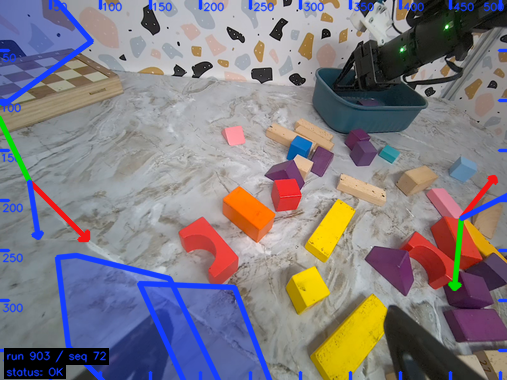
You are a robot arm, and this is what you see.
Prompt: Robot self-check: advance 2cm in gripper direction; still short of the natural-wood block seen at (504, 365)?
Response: yes

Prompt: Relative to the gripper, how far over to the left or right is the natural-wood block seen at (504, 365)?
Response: right: 21.7cm

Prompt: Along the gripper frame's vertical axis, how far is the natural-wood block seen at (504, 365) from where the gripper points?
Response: down: 13.9cm

